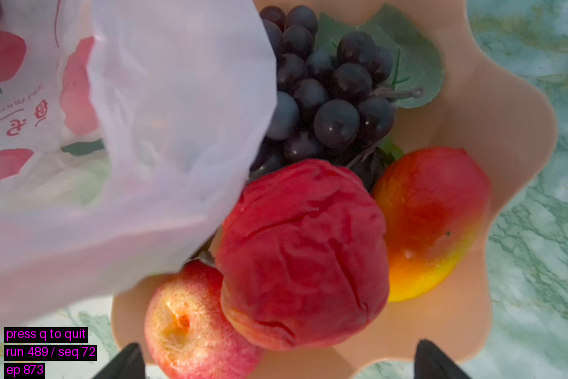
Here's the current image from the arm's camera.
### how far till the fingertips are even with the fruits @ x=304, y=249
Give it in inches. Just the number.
0.7

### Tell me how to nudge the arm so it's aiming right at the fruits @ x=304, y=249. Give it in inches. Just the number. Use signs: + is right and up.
(0.4, 1.0)

